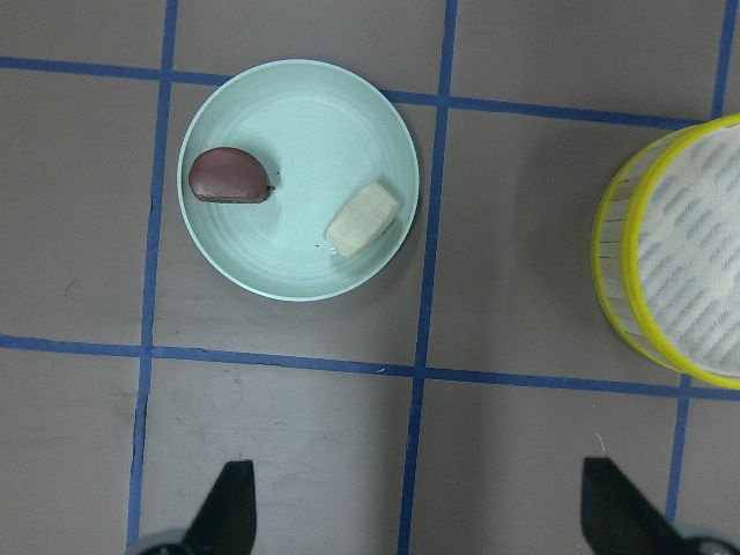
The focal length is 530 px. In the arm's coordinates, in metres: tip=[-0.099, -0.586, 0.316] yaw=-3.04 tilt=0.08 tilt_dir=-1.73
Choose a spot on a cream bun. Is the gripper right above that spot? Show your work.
Cream bun: pixel (362, 219)
Going straight down, the gripper lands at: (380, 335)
Offset right in the image ~ -0.015 m
Offset up in the image ~ 0.099 m
Image right, in the arm's axes = (cos(yaw), sin(yaw)) = (cos(-3.04), sin(-3.04)) = (-0.995, -0.101)
Image up, in the arm's axes = (-sin(yaw), cos(yaw)) = (0.101, -0.995)
Move = offset right * image right + offset up * image up = -0.015 * (-0.995, -0.101) + 0.099 * (0.101, -0.995) = (0.025, -0.097) m
New position = tip + move = (-0.099, -0.586) + (0.025, -0.097) = (-0.074, -0.683) m
Distance to move = sqrt(0.025**2 + (-0.097)**2) = 0.100 m
Lined up (within 0.02 m)? 0.100 >= 0.02, so no
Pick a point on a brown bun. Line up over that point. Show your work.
Brown bun: pixel (231, 177)
Going straight down, the gripper lands at: (380, 335)
Offset right in the image ~ -0.119 m
Offset up in the image ~ 0.134 m
Image right, in the arm's axes = (cos(yaw), sin(yaw)) = (cos(-3.04), sin(-3.04)) = (-0.995, -0.101)
Image up, in the arm's axes = (-sin(yaw), cos(yaw)) = (0.101, -0.995)
Move = offset right * image right + offset up * image up = -0.119 * (-0.995, -0.101) + 0.134 * (0.101, -0.995) = (0.132, -0.121) m
New position = tip + move = (-0.099, -0.586) + (0.132, -0.121) = (0.033, -0.707) m
Distance to move = sqrt(0.132**2 + (-0.121)**2) = 0.179 m
Lined up before the move (within 0.02 m)? 0.179 >= 0.02, so no
